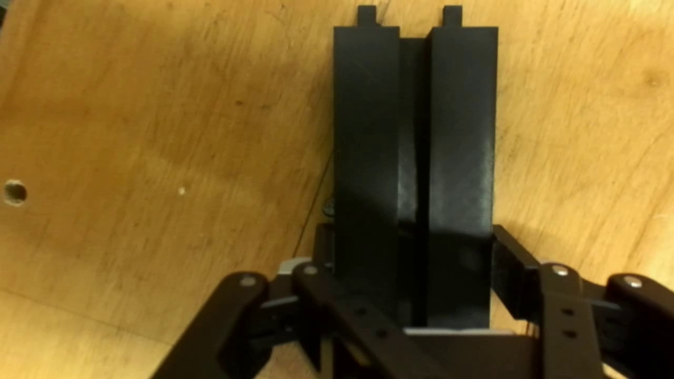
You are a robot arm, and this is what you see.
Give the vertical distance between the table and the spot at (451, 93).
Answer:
1.7 cm.
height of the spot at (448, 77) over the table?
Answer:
1.7 cm.
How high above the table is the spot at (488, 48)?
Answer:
1.9 cm.
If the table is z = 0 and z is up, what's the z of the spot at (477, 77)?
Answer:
1.8 cm.
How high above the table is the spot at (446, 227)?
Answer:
1.6 cm.
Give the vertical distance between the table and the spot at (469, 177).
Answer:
1.7 cm.
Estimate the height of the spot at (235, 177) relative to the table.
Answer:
0.0 cm.
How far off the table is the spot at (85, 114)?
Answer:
0.0 cm.
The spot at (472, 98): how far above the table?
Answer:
1.8 cm.
